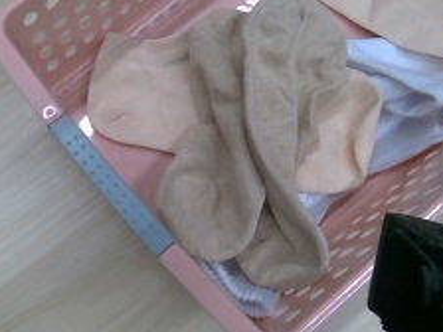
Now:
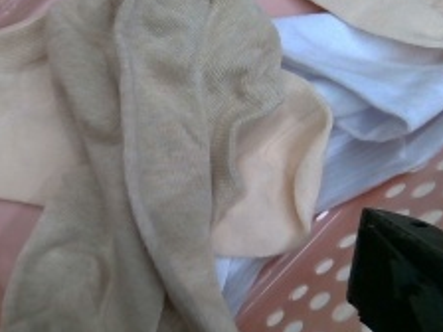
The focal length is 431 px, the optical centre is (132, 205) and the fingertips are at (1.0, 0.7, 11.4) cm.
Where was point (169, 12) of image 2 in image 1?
[275, 21]
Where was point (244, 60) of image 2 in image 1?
[322, 53]
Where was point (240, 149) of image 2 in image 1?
[317, 114]
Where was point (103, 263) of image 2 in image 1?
[218, 188]
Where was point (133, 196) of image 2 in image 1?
[249, 128]
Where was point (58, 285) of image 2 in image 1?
[188, 196]
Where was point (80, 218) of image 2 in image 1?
[204, 155]
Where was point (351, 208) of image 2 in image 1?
[398, 171]
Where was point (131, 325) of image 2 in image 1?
[240, 214]
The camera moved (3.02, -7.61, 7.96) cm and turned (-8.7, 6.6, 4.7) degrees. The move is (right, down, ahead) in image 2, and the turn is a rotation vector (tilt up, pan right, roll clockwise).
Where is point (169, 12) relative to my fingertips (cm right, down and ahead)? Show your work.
Match in image 1: (275, 21)
Lens distortion: small
With the camera's turn undone = (275, 21) rotated by (8.7, -6.6, -4.7) degrees = (212, -65)
Shift in y = -65 - 12 = -77 px
Pixels from centre = -65 - 205 = -270 px
Depth = (focal length * move down - pixels from centre * move ahead) / shift = (431 * (-7.61) - (-270) * 7.96) / (-77) = (-3279.91 - (-2149.2)) / (-77) = -1130.71 / (-77) = 14.7 cm
Right of the camera = (x - centre x) * depth / focal length = (169 - 132) * 14.7 / 431 = 1.3 cm
Down from the camera = (y - centre y) * depth / focal length = (12 - 205) * 14.7 / 431 = -6.6 cm
From the fingertips = (right, down, depth) - fingertips = (1.3, -6.6, 14.7) - (1.0, 0.7, 11.4) = (0.3, -7.3, 3.3) cm
If I closed now, would that point be between the fingertips? no
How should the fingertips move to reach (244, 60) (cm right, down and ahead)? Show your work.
Match in image 1: (322, 53)
Lens distortion: small
With the camera's turn undone = (322, 53) rotated by (8.7, -6.6, -4.7) degrees = (260, -31)
Shift in y = -31 - 60 = -91 px
Pixels from centre = -31 - 205 = -236 px
Depth = (focal length * move down - pixels from centre * move ahead) / shift = (431 * (-7.61) - (-236) * 7.96) / (-91) = (-3279.91 - (-1878.56)) / (-91) = -1401.35 / (-91) = 15.4 cm
Right of the camera = (x - centre x) * depth / focal length = (244 - 132) * 15.4 / 431 = 4.0 cm
Down from the camera = (y - centre y) * depth / focal length = (60 - 205) * 15.4 / 431 = -5.2 cm
From the fingertips = (right, down, depth) - fingertips = (4.0, -5.2, 15.4) - (1.0, 0.7, 11.4) = (3.0, -5.9, 4.0) cm
If I closed now, would that point be between the fingertips? no
